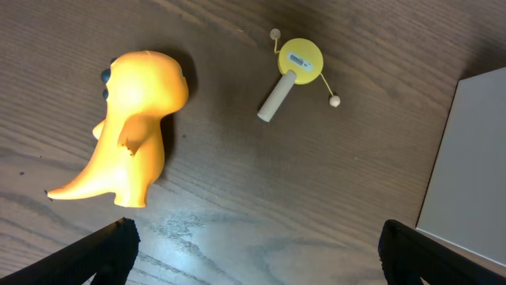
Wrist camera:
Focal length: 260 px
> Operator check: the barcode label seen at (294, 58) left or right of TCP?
Right.
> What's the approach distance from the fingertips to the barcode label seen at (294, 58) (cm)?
21.8 cm.
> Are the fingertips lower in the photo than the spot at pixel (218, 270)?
No.
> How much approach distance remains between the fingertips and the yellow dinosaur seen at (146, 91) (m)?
0.140 m.
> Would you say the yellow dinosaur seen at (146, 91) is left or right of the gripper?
Left.
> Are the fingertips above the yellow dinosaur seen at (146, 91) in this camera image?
No.
